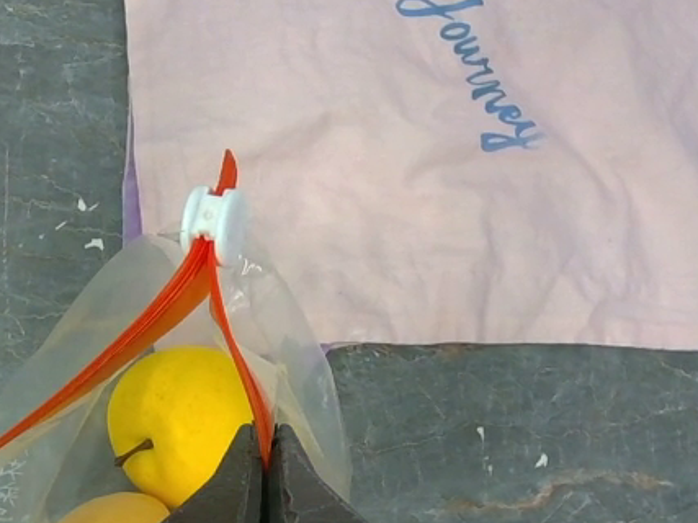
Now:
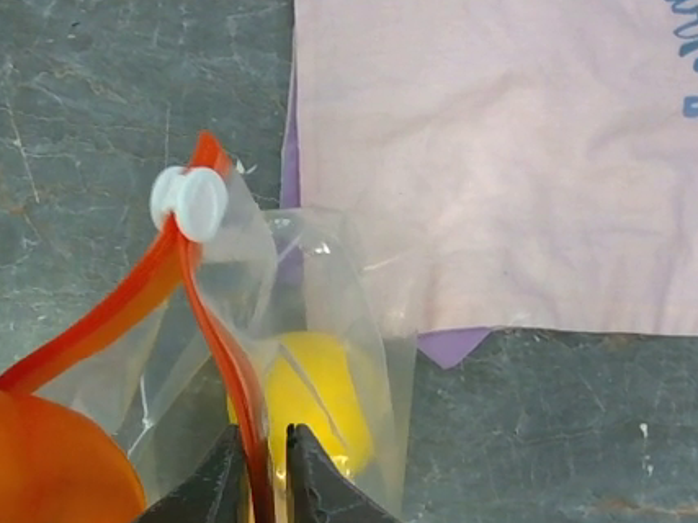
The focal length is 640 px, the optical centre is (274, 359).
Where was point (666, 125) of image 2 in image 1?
[468, 158]
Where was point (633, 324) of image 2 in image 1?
[460, 334]
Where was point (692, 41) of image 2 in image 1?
[481, 87]
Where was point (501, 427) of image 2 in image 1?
[350, 439]
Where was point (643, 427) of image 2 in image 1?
[479, 430]
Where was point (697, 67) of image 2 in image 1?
[488, 109]
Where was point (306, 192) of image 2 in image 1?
[147, 226]
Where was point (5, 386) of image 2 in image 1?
moved
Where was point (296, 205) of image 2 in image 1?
[139, 238]
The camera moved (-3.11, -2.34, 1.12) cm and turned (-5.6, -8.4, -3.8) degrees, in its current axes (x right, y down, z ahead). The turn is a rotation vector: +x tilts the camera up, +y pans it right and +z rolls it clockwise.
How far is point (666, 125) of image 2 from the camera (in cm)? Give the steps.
Same point in image 1: (468, 158)
Lens distortion: small
Corrected for the turn = (468, 158) rotated by (5.6, 8.4, 3.8) degrees = (602, 90)
Parallax in x = 602 − 666 = -64 px
Pixels from centre = 602 − 274 = 328 px
Depth = (focal length × move right − pixels from centre × move ahead) ÷ parallax = (640 × (-3.11) − 328 × 1.12) ÷ (-64) = (-1990.4 − 367.36) ÷ (-64) = -2357.76 ÷ (-64) = 36.8 cm
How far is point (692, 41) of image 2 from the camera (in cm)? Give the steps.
Same point in image 1: (481, 87)
Lens distortion: small
Corrected for the turn = (481, 87) rotated by (5.6, 8.4, 3.8) degrees = (627, 8)
Parallax in x = 627 − 692 = -65 px
Pixels from centre = 627 − 274 = 353 px
Depth = (focal length × move right − pixels from centre × move ahead) ÷ parallax = (640 × (-3.11) − 353 × 1.12) ÷ (-65) = (-1990.4 − 395.36) ÷ (-65) = -2385.76 ÷ (-65) = 36.7 cm
